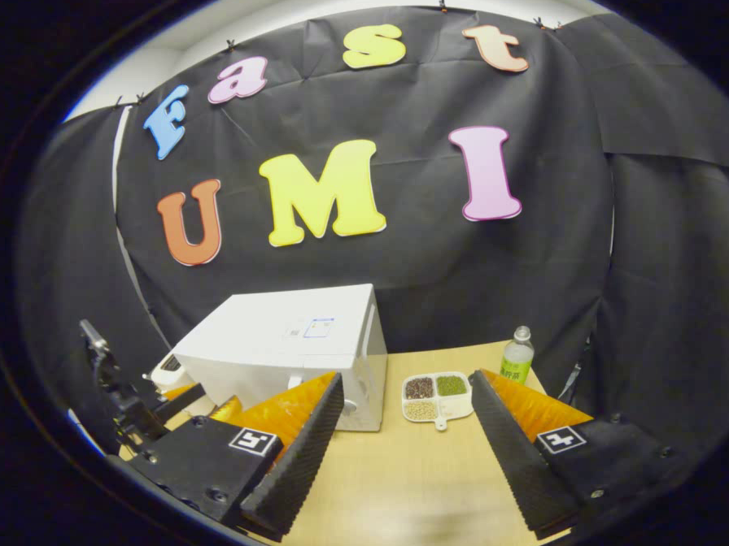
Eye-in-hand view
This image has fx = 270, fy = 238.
Input: Quick one: depth of the green-labelled bottle at (517, 359), in millimetres?
Output: 394 millimeters
Input: how far away is the spot at pixel (560, 120) from the camera in this shot
In millimetres, please.
Output: 467 millimeters
Input: What depth does the camera see the microwave at (290, 343) at, in millimetres?
Output: 430 millimeters
